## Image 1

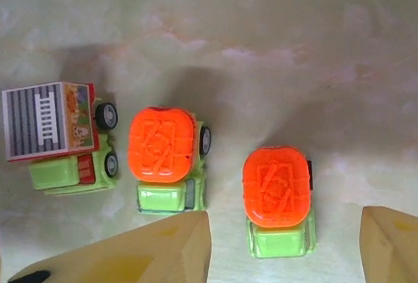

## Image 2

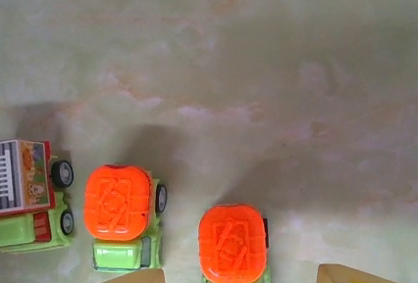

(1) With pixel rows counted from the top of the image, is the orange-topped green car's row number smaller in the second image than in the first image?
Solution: No
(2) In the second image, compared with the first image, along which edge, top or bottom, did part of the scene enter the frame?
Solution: Top
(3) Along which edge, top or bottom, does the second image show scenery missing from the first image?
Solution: Top
